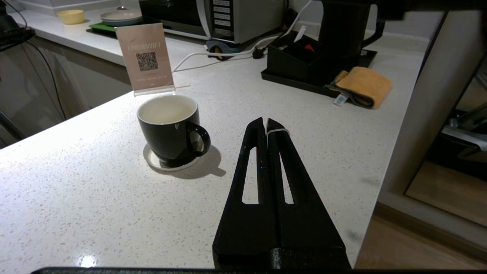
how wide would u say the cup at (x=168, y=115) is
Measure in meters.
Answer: Best guess: 0.084 m.
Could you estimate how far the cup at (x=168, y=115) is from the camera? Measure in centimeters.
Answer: Around 41.5 cm.
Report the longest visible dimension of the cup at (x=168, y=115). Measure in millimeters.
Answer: Probably 119 mm.
